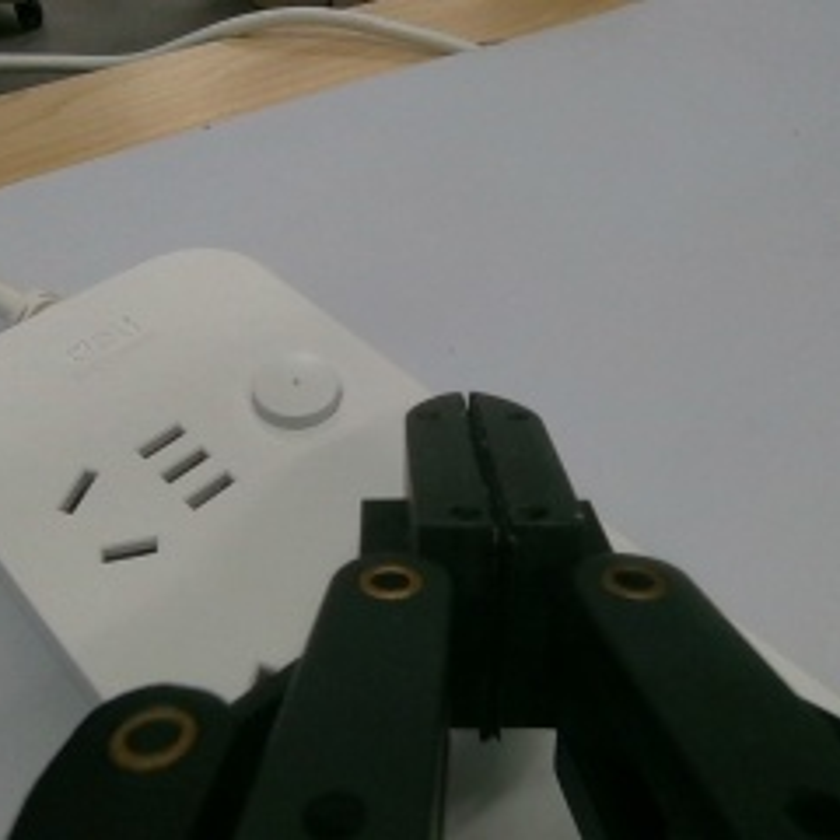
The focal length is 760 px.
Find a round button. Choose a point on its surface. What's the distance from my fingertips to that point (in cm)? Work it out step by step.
Where the fingertips would meet: pixel (453, 470), depth ≈ 11.4 cm
Round button: pixel (292, 390), depth ≈ 12.2 cm
Ahead = object depth - fingertip depth = 12.2 - 11.4 = 0.8 cm
Right of the fingertips ≈ -2.5 cm
Down from the fingertips ≈ -1.2 cm
Straight-line distance = sqrt(ahead^2 + right^2 + down^2) = sqrt(0.8^2 + (-2.5)^2 + (-1.2)^2) = 2.9 cm
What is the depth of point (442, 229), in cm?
20.8
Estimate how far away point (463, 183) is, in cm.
22.3
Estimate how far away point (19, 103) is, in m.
0.280
